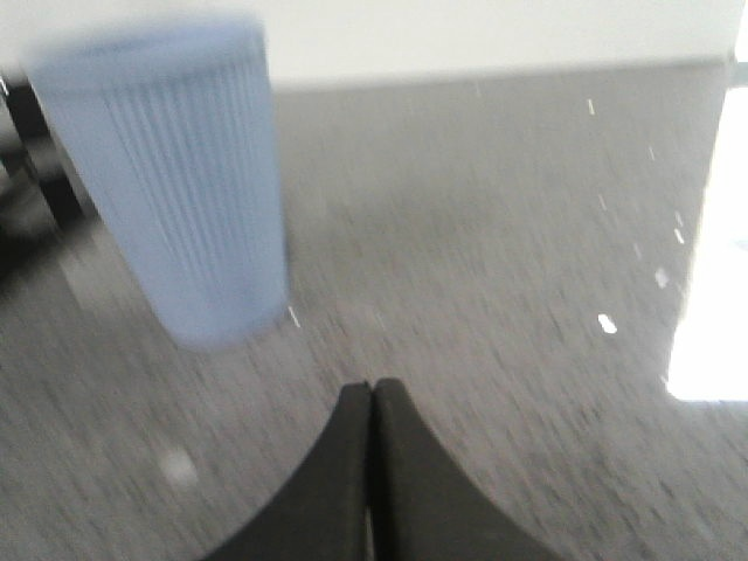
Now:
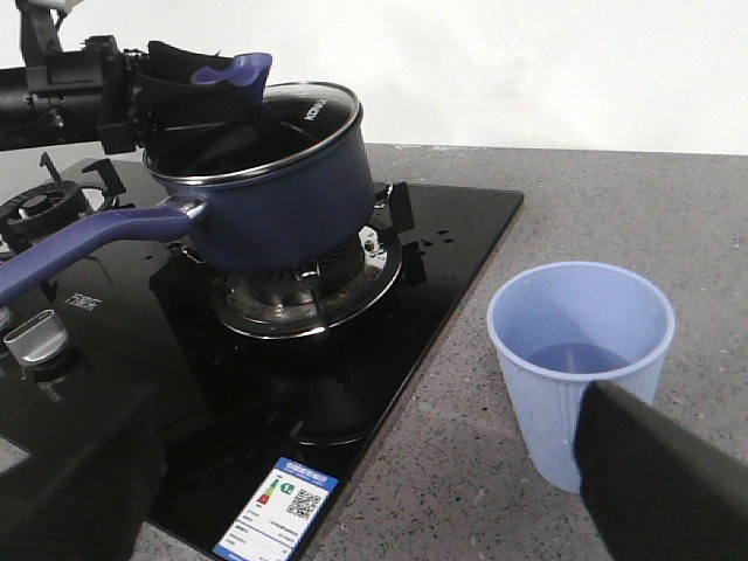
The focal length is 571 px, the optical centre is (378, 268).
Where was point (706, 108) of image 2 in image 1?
[372, 38]
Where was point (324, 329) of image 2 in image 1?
out of view
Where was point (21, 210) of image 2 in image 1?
out of view
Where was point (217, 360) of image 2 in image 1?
out of view
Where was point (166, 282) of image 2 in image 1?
out of view
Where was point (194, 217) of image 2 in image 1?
out of view
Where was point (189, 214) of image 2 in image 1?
out of view
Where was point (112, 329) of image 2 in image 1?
out of view
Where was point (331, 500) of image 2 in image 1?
out of view
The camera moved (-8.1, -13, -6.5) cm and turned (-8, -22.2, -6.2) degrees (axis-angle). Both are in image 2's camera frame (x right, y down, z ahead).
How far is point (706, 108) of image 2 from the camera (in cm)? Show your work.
Match in image 1: (372, 38)
Lens distortion: small
Without the rotation = (372, 38) rotated by (8, 22.2, 6.2) degrees = (648, -73)
Shift in y = -73 − 108 = -181 px
Pixels from centre = -73 − 268 = -341 px
Depth = (focal length × move down − pixels from centre × move ahead) ÷ shift = (571 × (-13) − (-341) × (-6.5)) ÷ (-181) = (-7423 − 2216.5) ÷ (-181) = -9639.5 ÷ (-181) = 53.3 cm
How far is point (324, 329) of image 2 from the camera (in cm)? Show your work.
Match in image 1: out of view, so can't triangulate
Depth by eye ≈ 45.0 cm
